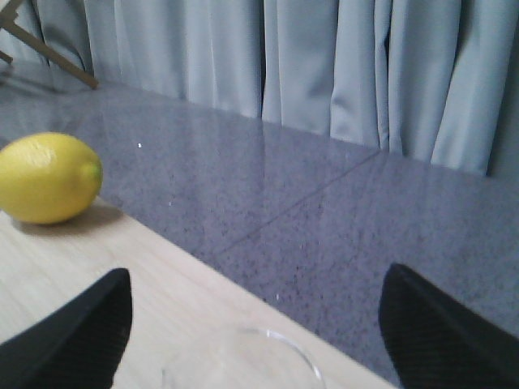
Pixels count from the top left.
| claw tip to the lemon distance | 21.4 centimeters |
